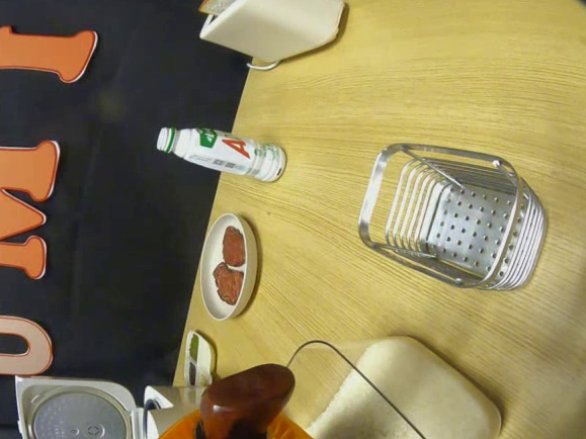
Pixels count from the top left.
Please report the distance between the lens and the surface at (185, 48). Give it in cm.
about 67.2 cm
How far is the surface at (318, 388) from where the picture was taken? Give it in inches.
about 12.9 in
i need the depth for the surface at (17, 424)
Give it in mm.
about 587 mm
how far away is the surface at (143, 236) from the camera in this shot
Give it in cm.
about 75.7 cm
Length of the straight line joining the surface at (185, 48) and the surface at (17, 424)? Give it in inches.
about 57.7 in
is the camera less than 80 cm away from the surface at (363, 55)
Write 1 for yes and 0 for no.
1
